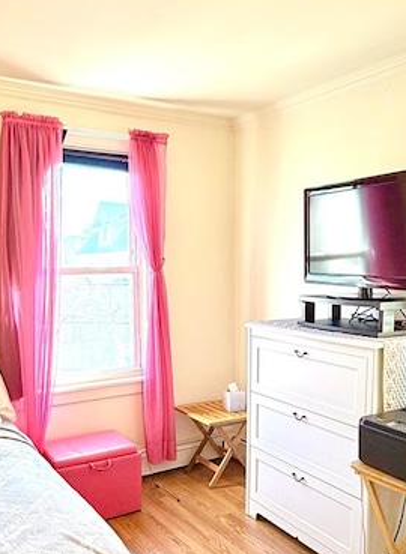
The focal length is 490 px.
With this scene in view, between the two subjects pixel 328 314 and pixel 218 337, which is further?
pixel 218 337

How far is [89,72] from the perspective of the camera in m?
2.71

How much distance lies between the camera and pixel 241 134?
3.62 m

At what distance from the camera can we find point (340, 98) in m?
2.92

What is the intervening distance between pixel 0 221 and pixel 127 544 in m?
1.86

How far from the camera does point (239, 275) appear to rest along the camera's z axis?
3.63m

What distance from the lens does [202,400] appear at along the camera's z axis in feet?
11.6

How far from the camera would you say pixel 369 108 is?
9.06 ft

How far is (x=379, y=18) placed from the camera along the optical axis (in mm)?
2239

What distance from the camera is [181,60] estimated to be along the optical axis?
2.59 meters

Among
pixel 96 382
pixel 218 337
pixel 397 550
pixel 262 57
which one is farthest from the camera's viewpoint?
pixel 218 337

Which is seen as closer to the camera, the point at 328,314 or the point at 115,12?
the point at 115,12

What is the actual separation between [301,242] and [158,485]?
6.03 ft

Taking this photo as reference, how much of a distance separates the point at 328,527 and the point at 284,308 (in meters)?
1.39

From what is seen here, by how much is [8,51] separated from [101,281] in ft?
4.47

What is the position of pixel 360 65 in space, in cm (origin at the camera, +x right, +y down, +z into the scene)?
(80, -107, 272)

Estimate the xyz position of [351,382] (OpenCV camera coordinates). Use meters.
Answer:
(0.65, 0.49, 2.17)

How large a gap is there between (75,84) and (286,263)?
1653 mm

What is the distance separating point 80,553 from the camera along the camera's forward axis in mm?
1288

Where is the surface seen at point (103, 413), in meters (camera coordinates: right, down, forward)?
(-0.67, 0.92, 3.10)

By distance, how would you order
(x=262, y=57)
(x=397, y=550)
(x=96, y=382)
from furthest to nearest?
(x=96, y=382) → (x=262, y=57) → (x=397, y=550)

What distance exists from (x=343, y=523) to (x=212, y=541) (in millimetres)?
711

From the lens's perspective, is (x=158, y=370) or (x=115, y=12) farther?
(x=158, y=370)
